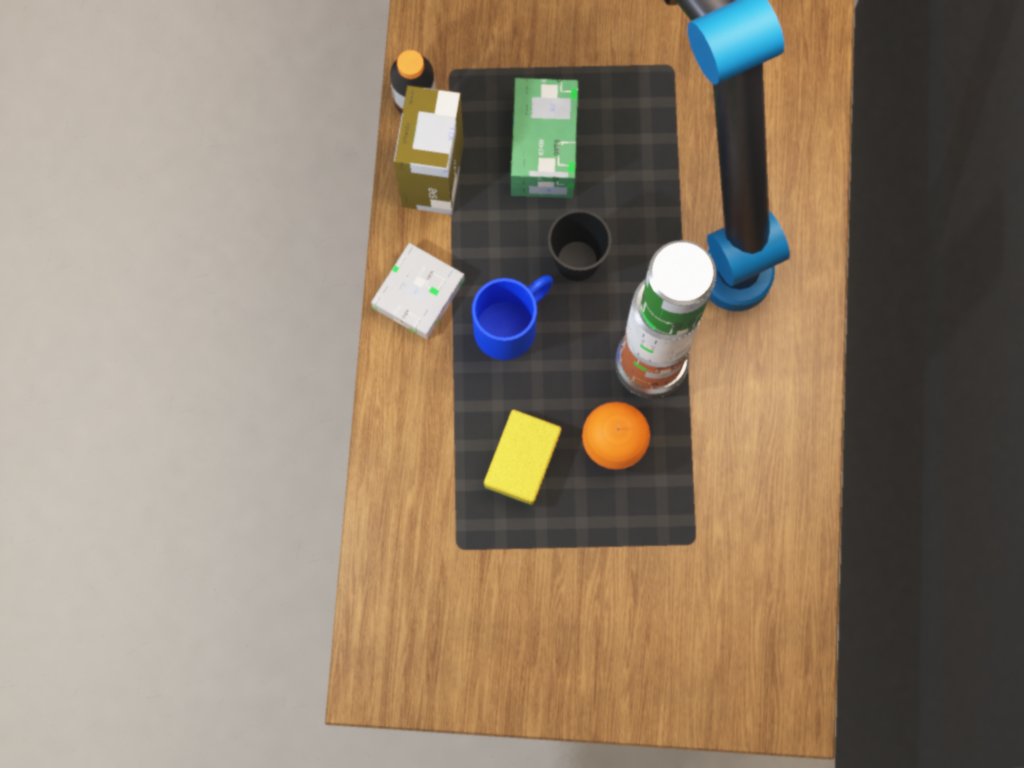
### How long does the sponge seen at (x=522, y=457) measure from end to end?
Options: 10 centimeters | 39 centimeters | 79 centimeters | 19 centimeters
10 centimeters

### Tell me: the sponge seen at (x=522, y=457) or the can seen at (x=677, y=287), which is nearer the camera?
Options: the sponge | the can
the can

### Please estimate how far the sponge seen at (x=522, y=457) lies from the box seen at (x=418, y=291).
Options: 5 centimeters | 2 centimeters | 23 centimeters | 11 centimeters
23 centimeters

### Checking: how far is the box seen at (x=418, y=291) from my camera right now?
Options: 100 centimeters | 213 centimeters
213 centimeters

### Measured side to side, is the can seen at (x=677, y=287) larger than 4.5 centimeters?
Options: No | Yes
Yes

### Tell me the width of the sponge seen at (x=522, y=457) in the real world.
Options: 6 centimeters | 2 centimeters | 3 centimeters
6 centimeters

### Would the box seen at (x=418, y=291) go between two walls 4 centimeters apart?
Options: Yes | No
No

